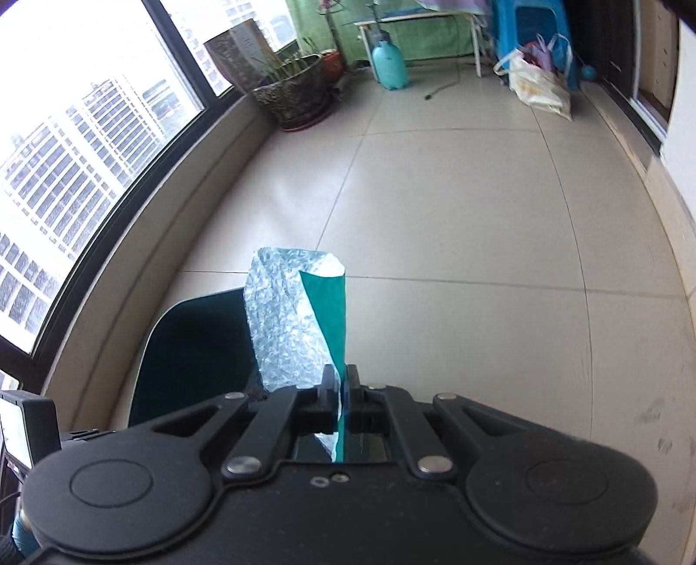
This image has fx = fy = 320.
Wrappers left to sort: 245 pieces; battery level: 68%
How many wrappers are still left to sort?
There are 245 pieces left to sort.
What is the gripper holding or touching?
a silver and green foil-like sheet
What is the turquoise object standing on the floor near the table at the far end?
a spray bottle
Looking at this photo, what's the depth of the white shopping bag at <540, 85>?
72.3 cm.
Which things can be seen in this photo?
There is a dark bin, a foil-like sheet, potted plants, a spray bottle, a white bag, a blue plastic stool, a small table and large windows.
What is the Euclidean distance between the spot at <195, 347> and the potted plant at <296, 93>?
102.8 cm.
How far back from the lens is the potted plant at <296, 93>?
103.4 cm.
